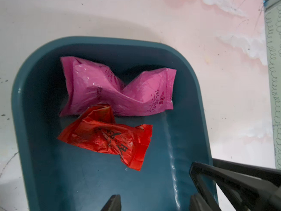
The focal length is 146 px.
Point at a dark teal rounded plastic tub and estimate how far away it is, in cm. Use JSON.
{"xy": [18, 120], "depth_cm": 9.5}
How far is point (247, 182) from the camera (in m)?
0.124
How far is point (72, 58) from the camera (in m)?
0.121
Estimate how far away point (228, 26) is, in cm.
30.5
